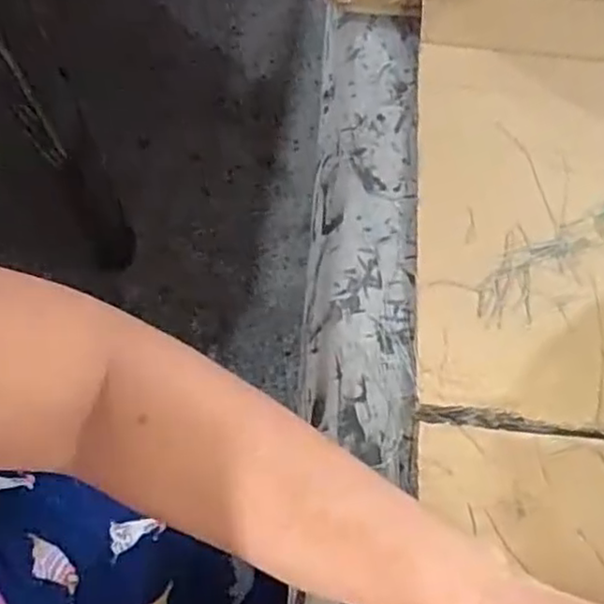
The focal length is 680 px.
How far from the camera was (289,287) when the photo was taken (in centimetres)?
128.5

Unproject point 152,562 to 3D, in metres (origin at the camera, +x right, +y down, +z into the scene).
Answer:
(-0.085, 0.148, 0.400)

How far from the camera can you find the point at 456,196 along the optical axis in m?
0.411

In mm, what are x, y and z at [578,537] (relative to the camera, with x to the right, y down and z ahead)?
(133, 113, 324)

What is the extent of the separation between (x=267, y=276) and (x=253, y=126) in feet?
1.284

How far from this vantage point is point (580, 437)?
0.344 metres

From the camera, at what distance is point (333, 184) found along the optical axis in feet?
1.398

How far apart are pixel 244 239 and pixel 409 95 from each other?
93.7 centimetres

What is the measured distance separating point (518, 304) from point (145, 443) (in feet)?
0.699

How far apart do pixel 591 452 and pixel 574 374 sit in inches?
1.71

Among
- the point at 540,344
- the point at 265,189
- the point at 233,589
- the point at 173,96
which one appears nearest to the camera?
the point at 540,344

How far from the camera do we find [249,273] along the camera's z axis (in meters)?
1.328

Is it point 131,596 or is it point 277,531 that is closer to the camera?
point 277,531

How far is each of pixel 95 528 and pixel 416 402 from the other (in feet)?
0.659

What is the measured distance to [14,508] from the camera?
1.344 ft

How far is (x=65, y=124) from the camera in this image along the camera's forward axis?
1246 mm

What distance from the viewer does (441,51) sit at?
456 mm

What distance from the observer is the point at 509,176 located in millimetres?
418

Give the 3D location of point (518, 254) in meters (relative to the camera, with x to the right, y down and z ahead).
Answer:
(0.127, -0.028, 0.391)

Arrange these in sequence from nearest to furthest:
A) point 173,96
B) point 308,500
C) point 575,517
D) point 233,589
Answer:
point 308,500 < point 575,517 < point 233,589 < point 173,96

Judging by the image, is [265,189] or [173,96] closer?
[265,189]

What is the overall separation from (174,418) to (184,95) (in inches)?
53.80
